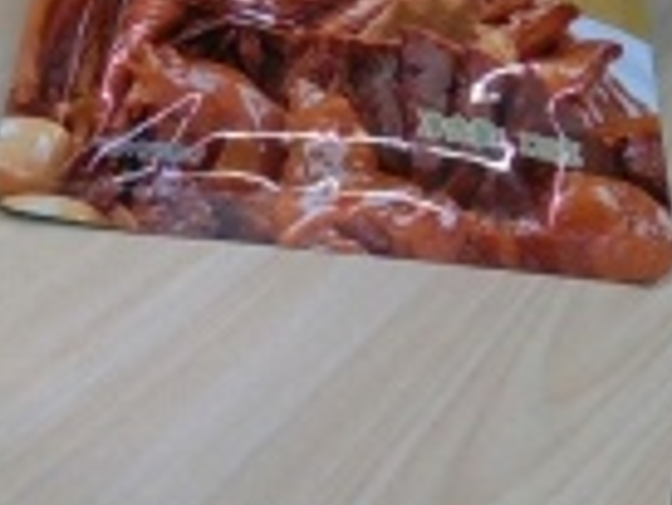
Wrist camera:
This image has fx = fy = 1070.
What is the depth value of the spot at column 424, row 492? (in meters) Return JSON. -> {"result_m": 0.20}
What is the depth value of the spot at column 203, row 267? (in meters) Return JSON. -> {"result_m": 0.24}
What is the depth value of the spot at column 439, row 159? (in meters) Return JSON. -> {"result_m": 0.26}
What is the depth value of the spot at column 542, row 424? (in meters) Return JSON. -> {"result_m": 0.22}
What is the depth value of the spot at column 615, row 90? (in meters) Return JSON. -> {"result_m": 0.28}
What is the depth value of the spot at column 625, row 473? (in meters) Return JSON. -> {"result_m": 0.22}
